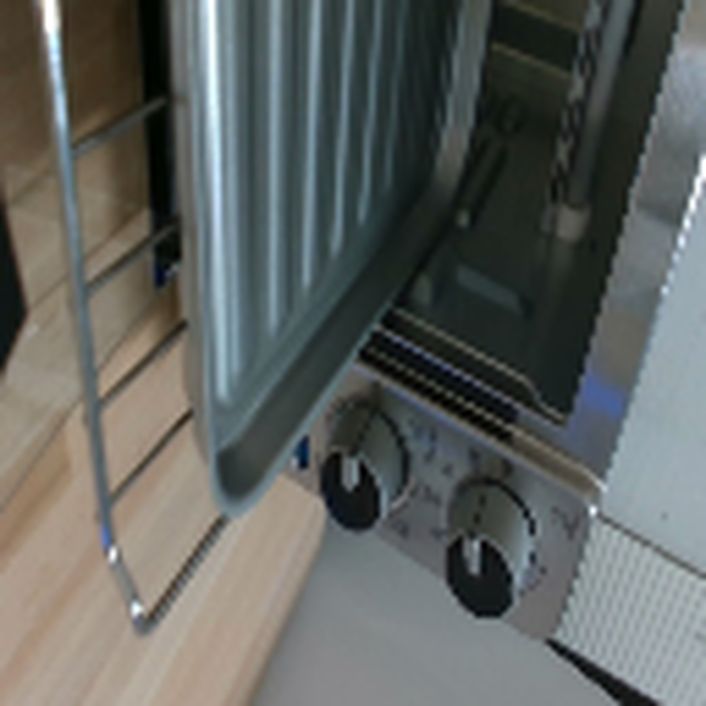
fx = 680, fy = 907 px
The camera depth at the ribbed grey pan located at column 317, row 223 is 238 mm.
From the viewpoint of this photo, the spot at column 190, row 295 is 176 mm away.
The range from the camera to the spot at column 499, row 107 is 411 mm.
